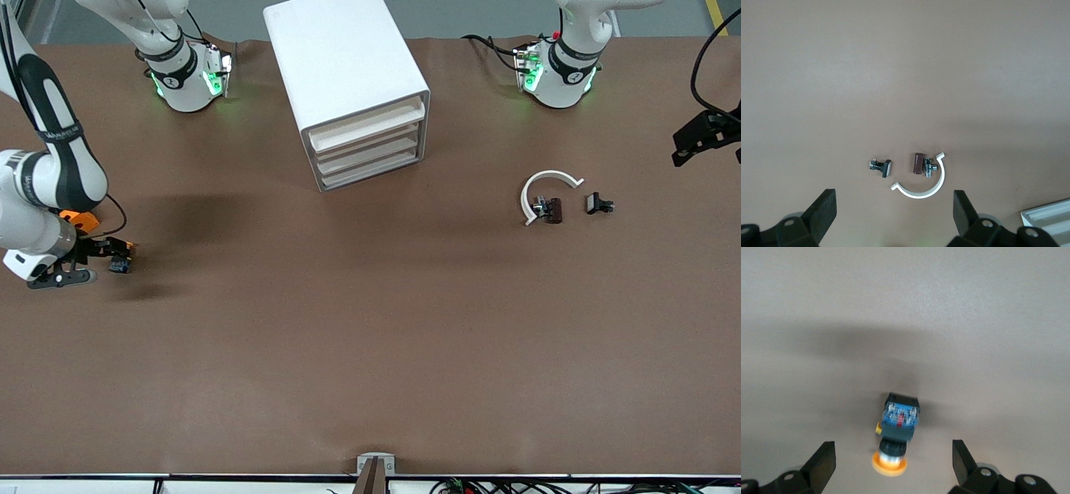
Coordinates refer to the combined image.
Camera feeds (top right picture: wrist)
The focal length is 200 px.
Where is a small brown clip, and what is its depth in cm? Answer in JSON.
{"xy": [918, 162], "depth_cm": 60.8}
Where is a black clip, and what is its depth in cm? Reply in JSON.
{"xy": [882, 167], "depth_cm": 61.5}
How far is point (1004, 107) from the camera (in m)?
0.60
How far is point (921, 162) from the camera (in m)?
0.61
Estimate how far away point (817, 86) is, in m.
0.61
